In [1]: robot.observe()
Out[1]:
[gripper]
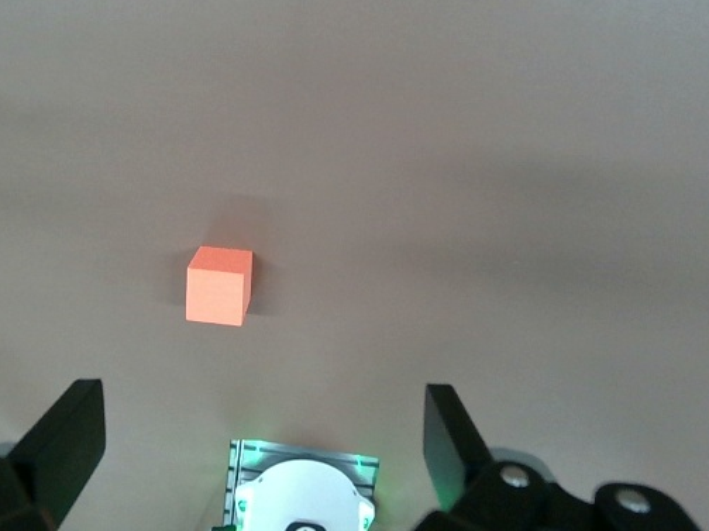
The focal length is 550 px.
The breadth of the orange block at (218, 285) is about 68mm.
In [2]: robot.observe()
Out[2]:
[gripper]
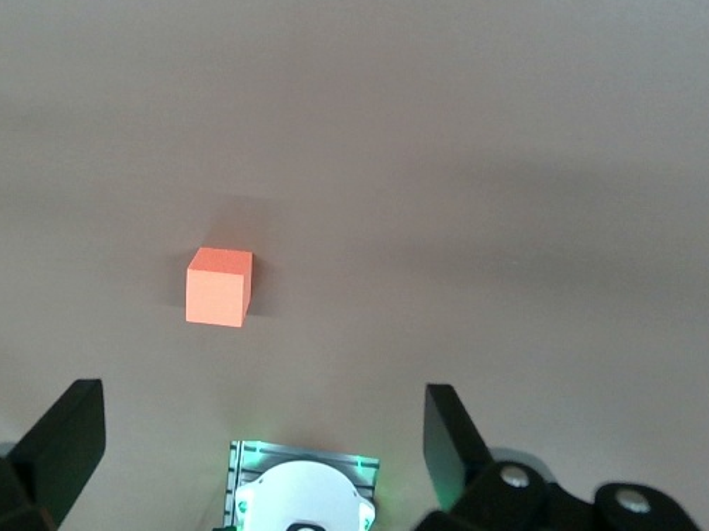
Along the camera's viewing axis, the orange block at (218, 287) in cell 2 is 568mm out.
